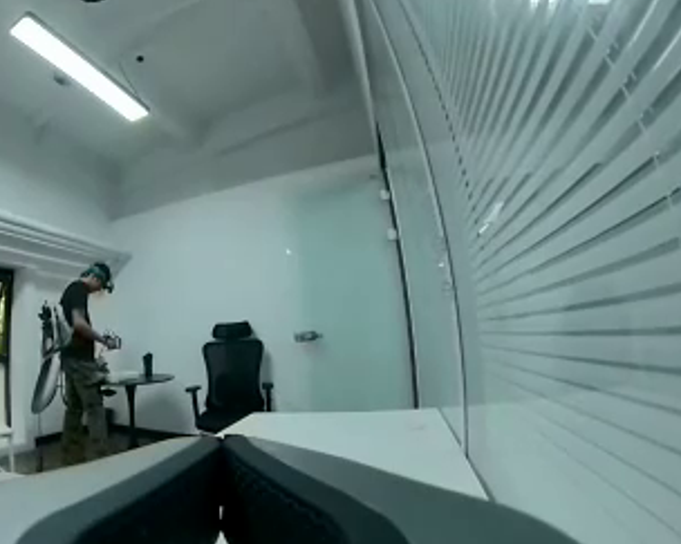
In this picture, how far from the camera is point (254, 124)? [meters] Roughly is fine. Leave out the unit.
3.5
For point (368, 189) and point (413, 117), which is farther from the camera?
point (368, 189)
Of point (343, 435) and point (45, 90), which has the smaller depth?
point (343, 435)
What's the depth of point (166, 124) in this frame? [meters] Roughly is fine. Leave out the unit.
3.0
How far back from the lens is point (166, 289)? [meters] Roughly is fine. Leave out the unit.
3.2
Please compute the straight-line distance between point (368, 189) and point (166, 289). [meters] Roughly is fine. Leave out the unit.
2.3
how far is point (45, 90) from point (413, 117) in real life
[meters] Roughly is fine. Leave out the unit.
3.5
